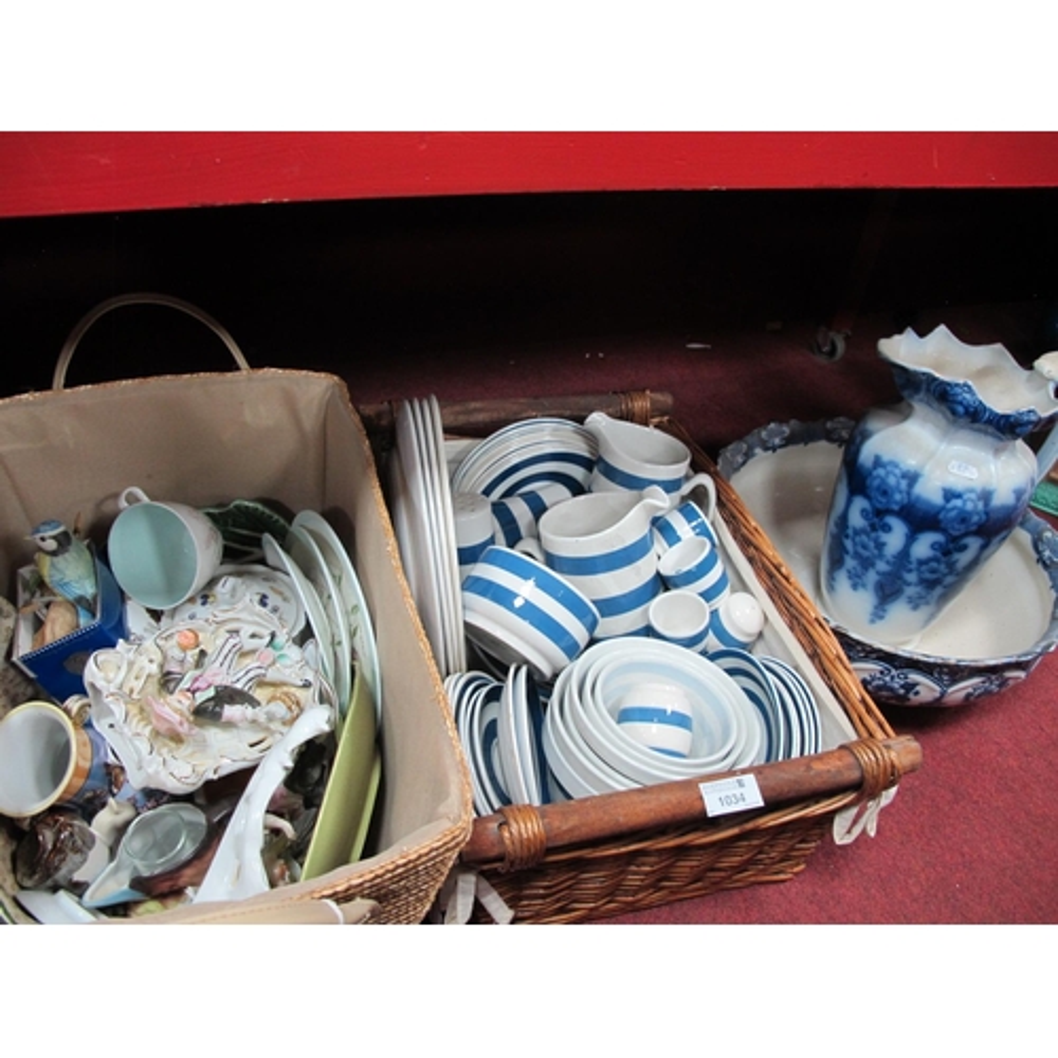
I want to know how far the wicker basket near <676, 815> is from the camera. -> 925 millimetres
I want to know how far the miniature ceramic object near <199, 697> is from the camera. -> 982 millimetres
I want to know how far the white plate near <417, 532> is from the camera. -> 1063 millimetres
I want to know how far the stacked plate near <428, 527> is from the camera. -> 1041 millimetres
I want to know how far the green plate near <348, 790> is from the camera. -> 920 millimetres
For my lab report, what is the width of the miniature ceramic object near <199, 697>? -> 183 millimetres
